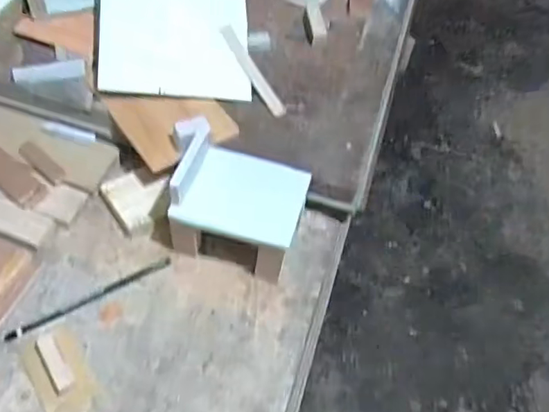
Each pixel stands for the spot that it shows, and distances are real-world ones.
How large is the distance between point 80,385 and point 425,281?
3.832 ft

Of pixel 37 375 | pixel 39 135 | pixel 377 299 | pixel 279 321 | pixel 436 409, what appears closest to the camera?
pixel 37 375

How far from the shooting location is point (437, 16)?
217.8cm

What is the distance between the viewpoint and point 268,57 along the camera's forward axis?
0.661m

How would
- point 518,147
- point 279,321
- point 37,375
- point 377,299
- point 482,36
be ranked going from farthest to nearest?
point 482,36 → point 518,147 → point 377,299 → point 279,321 → point 37,375

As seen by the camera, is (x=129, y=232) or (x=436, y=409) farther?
(x=436, y=409)

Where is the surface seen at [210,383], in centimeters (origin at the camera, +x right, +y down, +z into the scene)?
(-5.7, 15.9, 49.2)

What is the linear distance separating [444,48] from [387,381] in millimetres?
1329

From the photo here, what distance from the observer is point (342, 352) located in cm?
135.0

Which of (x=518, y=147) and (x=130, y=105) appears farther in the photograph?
(x=518, y=147)

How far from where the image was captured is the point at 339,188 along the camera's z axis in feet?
1.859

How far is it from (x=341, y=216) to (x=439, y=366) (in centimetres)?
89.9

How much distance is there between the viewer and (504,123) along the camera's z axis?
1853mm

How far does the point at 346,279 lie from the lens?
1.455 m

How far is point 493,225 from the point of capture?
5.317 ft

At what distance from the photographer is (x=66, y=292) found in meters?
0.524

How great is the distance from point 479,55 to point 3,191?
6.270 ft

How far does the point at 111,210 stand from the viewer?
1.860 feet

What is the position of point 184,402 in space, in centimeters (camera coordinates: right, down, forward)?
(-7.8, 17.1, 48.0)

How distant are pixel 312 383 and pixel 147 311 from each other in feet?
2.829

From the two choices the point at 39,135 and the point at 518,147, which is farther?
the point at 518,147

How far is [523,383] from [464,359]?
0.483 feet

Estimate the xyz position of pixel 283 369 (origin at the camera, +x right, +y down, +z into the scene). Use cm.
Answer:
(0.8, 14.9, 50.4)
